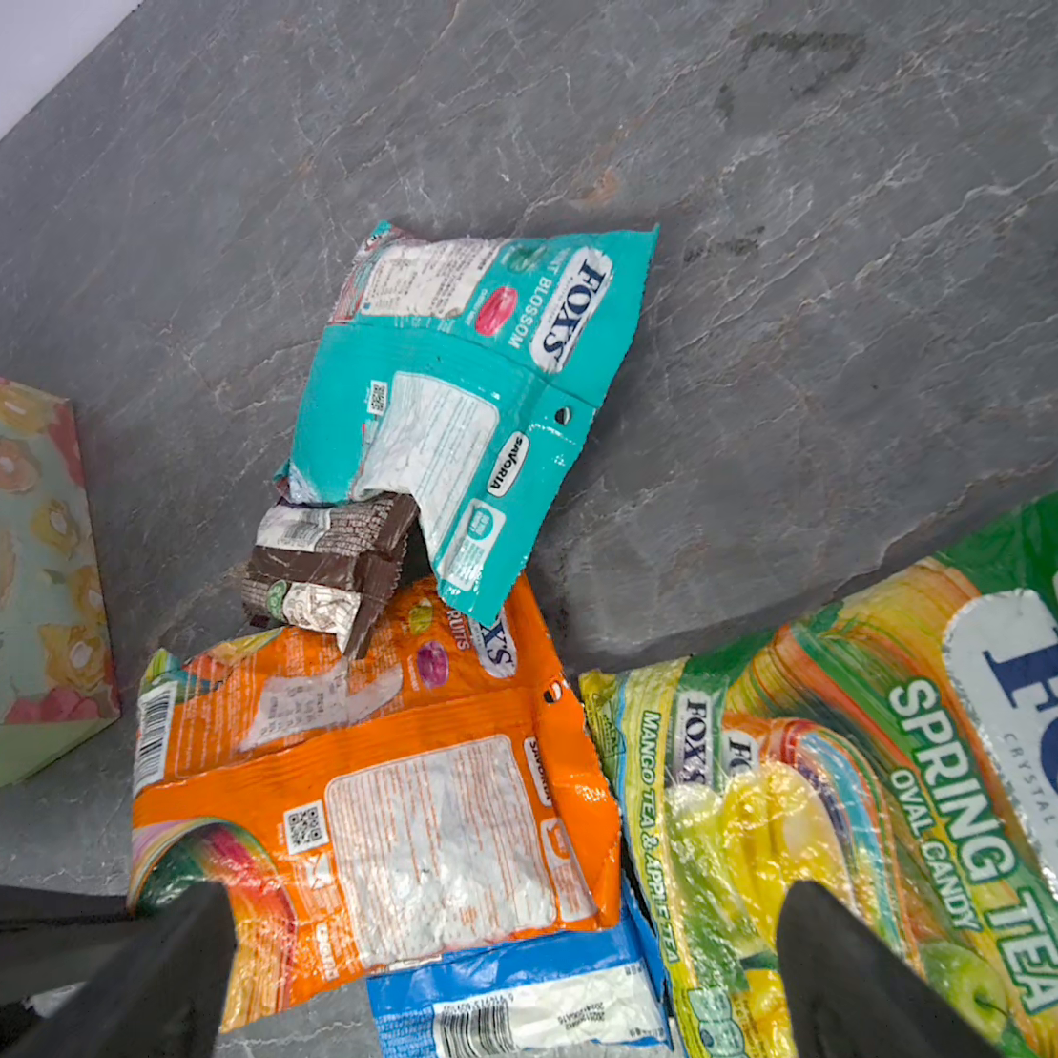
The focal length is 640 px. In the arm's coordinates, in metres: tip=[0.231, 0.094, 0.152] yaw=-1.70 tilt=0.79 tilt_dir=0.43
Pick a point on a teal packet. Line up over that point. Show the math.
Teal packet: pixel (477, 336)
Going straight down, the gripper lands at: (674, 794)
Gap right in the image ≈ -0.052 m
Gap up in the image ≈ 0.139 m
Image right, in the arm's axes = (cos(yaw), sin(yaw)) = (cos(-1.70), sin(-1.70)) = (-0.129, -0.992)
Image up, in the arm's axes = (-sin(yaw), cos(yaw)) = (0.992, -0.129)
Move = gap right · image right + gap up · image up = -0.052 · (-0.129, -0.992) + 0.139 · (0.992, -0.129) = (0.145, 0.034) m
Target = tip + move = (0.231, 0.094) + (0.145, 0.034) = (0.376, 0.128) m
Length of the move = √(0.145² + 0.034²) = 0.149 m
Lined up to begin with (within 0.02 m)? 0.149 ≥ 0.02, so no
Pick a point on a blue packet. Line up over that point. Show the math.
Blue packet: pixel (566, 987)
Going straight down, the gripper lands at: (674, 794)
Gap right in the image ≈ -0.042 m
Gap up in the image ≈ -0.062 m
Image right, in the arm's axes = (cos(yaw), sin(yaw)) = (cos(-1.70), sin(-1.70)) = (-0.129, -0.992)
Image up, in the arm's axes = (-sin(yaw), cos(yaw)) = (0.992, -0.129)
Move = gap right · image right + gap up · image up = -0.042 · (-0.129, -0.992) + (-0.062) · (0.992, -0.129) = (-0.056, 0.050) m
Target = tip + move = (0.231, 0.094) + (-0.056, 0.050) = (0.175, 0.144) m
Length of the move = √((-0.056)² + 0.050²) = 0.075 m
Lined up to begin with (within 0.02 m)? 0.075 ≥ 0.02, so no
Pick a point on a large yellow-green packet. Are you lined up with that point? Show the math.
Large yellow-green packet: pixel (954, 749)
Going straight down, the gripper lands at: (674, 794)
Gap right in the image ≈ 0.071 m
Gap up in the image ≈ 0.015 m
Image right, in the arm's axes = (cos(yaw), sin(yaw)) = (cos(-1.70), sin(-1.70)) = (-0.129, -0.992)
Image up, in the arm's axes = (-sin(yaw), cos(yaw)) = (0.992, -0.129)
Move = gap right · image right + gap up · image up = 0.071 · (-0.129, -0.992) + 0.015 · (0.992, -0.129) = (0.006, -0.072) m
Target = tip + move = (0.231, 0.094) + (0.006, -0.072) = (0.237, 0.022) m
Length of the move = √(0.006² + (-0.072)²) = 0.072 m
Lined up (within 0.02 m)? 0.072 ≥ 0.02, so no
